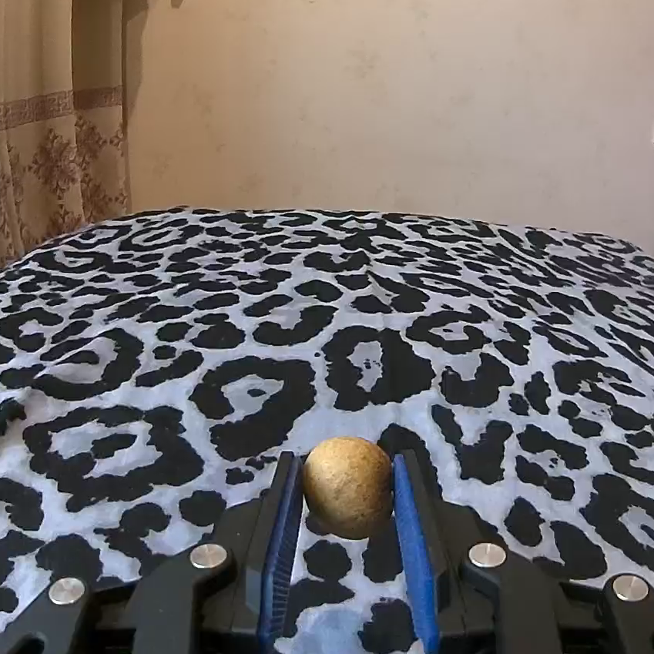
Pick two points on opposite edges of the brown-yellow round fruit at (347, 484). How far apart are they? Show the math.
Real size ≈ 2.7 cm
Opposite edges: (347, 437), (347, 538)
Size in pixels = 538 - 437 = 101 px
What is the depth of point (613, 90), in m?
1.007
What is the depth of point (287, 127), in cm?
110.2
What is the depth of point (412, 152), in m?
1.127
